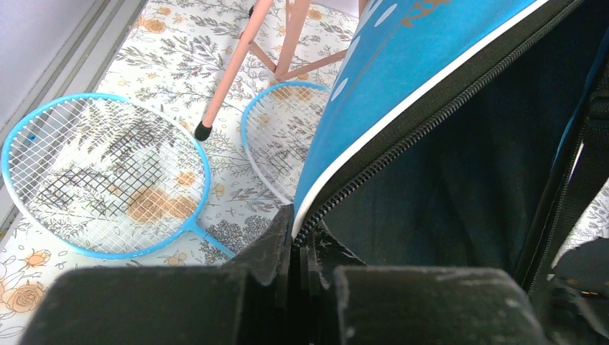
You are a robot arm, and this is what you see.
### In terms of distance from the camera, does pixel (319, 33) exceed pixel (289, 106)?
(1) Yes
(2) No
(1)

### Depth estimate for pixel (72, 211), please.
(1) 7 cm
(2) 21 cm
(3) 12 cm
(4) 35 cm
(4)

### Camera distance of pixel (255, 24)?
(1) 23 cm
(2) 16 cm
(3) 32 cm
(3)

### Give me the range from the camera to pixel (33, 108).
(1) 23 cm
(2) 41 cm
(2)

### What depth does the camera see pixel (96, 249) at?
(1) 85 cm
(2) 134 cm
(3) 35 cm
(4) 54 cm
(3)

### At what distance from the camera does pixel (28, 219) appear?
(1) 59 cm
(2) 34 cm
(2)

### how far is pixel (289, 106) from pixel (96, 249) in real life
(1) 22 cm
(2) 32 cm
(2)

